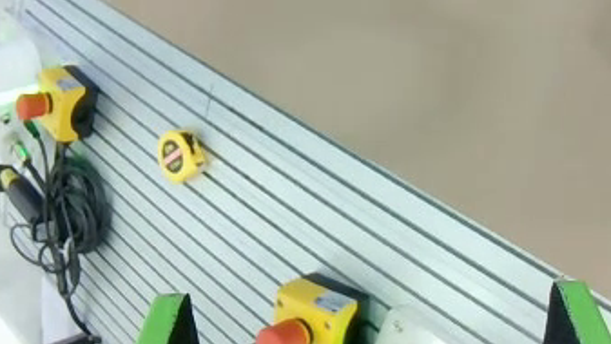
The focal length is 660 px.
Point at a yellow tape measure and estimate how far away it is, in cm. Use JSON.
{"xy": [182, 154], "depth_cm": 72.9}
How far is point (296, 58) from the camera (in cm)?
44.8
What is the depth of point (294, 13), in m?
0.443
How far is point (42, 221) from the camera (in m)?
0.951
